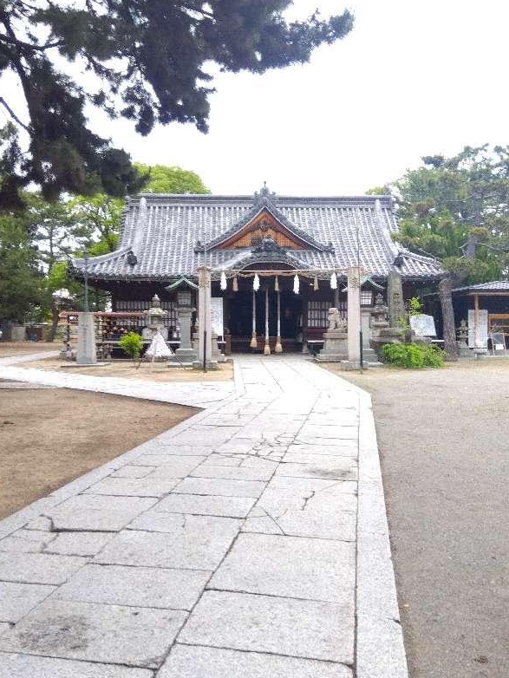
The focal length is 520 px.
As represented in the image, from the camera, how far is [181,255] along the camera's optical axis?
2211cm

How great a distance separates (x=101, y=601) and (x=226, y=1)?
19.7 ft

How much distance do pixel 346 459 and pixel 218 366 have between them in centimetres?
1059

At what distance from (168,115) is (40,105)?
162 centimetres

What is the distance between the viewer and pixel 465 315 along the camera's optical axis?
918 inches

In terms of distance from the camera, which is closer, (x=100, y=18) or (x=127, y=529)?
(x=127, y=529)

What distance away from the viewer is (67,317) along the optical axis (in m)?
20.4

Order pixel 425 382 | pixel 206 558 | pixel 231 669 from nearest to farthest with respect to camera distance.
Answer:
pixel 231 669 < pixel 206 558 < pixel 425 382

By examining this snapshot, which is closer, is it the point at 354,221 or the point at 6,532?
the point at 6,532

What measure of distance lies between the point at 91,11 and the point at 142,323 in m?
15.6

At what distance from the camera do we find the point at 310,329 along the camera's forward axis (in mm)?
21678

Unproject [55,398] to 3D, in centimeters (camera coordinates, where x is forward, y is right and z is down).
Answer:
(959, -363, 108)

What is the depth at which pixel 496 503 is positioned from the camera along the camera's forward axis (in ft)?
12.8

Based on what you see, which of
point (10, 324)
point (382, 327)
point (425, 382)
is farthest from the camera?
point (10, 324)

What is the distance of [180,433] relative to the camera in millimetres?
6290

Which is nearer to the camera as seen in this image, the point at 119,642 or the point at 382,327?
the point at 119,642

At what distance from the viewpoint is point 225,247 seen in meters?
22.3

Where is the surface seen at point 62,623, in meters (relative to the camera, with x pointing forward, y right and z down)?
(2.20, -0.80, 1.18)

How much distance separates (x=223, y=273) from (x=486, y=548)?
15.5 metres

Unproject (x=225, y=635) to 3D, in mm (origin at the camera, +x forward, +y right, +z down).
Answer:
(2108, -114, 1183)

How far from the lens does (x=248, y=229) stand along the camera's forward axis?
22170 millimetres

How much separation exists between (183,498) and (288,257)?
55.0 feet

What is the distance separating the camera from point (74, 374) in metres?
13.6
